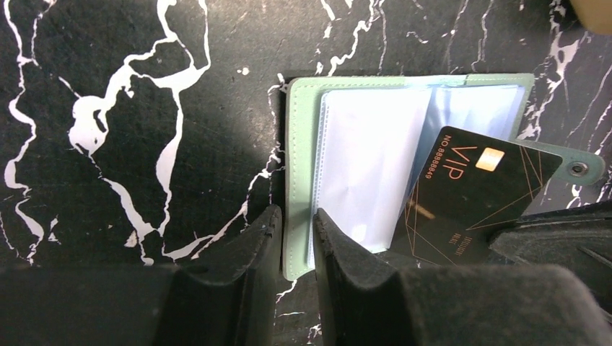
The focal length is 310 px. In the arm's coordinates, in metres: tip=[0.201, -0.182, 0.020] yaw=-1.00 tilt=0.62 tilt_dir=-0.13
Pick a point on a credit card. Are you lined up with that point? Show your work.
Credit card: at (485, 174)
Going straight down, the gripper lands at: (295, 212)
Error right in the image: about 0.087 m
Error up in the image: about 0.015 m
Image right, in the arm's axes = (cos(yaw), sin(yaw)) = (cos(-1.00), sin(-1.00)) = (0.540, -0.841)
Image up, in the arm's axes = (-sin(yaw), cos(yaw)) = (0.841, 0.540)
Move = error right * image right + error up * image up = 0.087 * (0.540, -0.841) + 0.015 * (0.841, 0.540) = (0.060, -0.065) m
New position = tip + move = (0.201, -0.182) + (0.060, -0.065) = (0.261, -0.247) m
Length of the move = sqrt(0.060^2 + (-0.065)^2) = 0.088 m
Lined up (within 0.02 m)? 0.088 >= 0.02, so no
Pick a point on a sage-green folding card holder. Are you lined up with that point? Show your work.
Sage-green folding card holder: at (309, 88)
Going straight down, the gripper lands at: (295, 212)
Error right in the image: about 0.007 m
Error up in the image: about 0.057 m
Image right, in the arm's axes = (cos(yaw), sin(yaw)) = (cos(-1.00), sin(-1.00)) = (0.540, -0.841)
Image up, in the arm's axes = (-sin(yaw), cos(yaw)) = (0.841, 0.540)
Move = error right * image right + error up * image up = 0.007 * (0.540, -0.841) + 0.057 * (0.841, 0.540) = (0.052, 0.025) m
New position = tip + move = (0.201, -0.182) + (0.052, 0.025) = (0.253, -0.157) m
Length of the move = sqrt(0.052^2 + 0.025^2) = 0.058 m
Lined up (within 0.02 m)? 0.058 >= 0.02, so no
